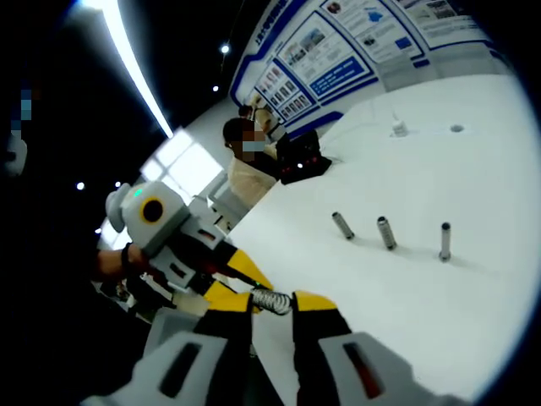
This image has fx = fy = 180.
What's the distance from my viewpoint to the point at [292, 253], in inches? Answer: ~14.1 in
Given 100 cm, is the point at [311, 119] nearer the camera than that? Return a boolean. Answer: false
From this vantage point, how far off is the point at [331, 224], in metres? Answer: ~0.338 m
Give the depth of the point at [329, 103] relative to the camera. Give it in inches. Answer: ~90.5 in
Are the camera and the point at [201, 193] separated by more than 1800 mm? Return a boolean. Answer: true
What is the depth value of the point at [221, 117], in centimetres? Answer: ~406.2 cm
